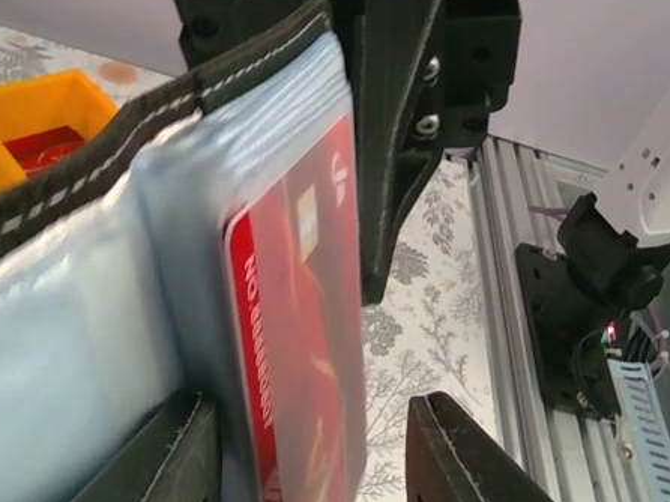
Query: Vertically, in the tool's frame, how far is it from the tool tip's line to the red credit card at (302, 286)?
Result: Up: 17 millimetres
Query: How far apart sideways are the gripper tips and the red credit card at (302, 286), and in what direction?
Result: Left: 2 millimetres
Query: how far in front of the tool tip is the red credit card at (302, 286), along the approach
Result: 12 millimetres
